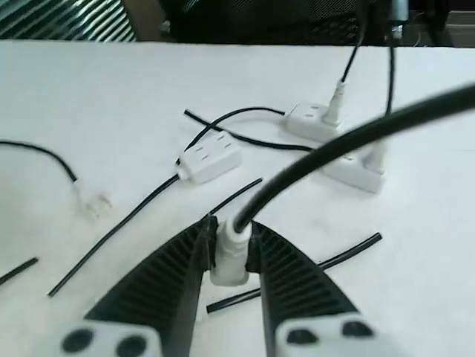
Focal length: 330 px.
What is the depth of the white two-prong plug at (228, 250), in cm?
13.4
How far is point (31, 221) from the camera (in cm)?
28.7
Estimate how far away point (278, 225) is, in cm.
25.6
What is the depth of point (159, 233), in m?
0.264
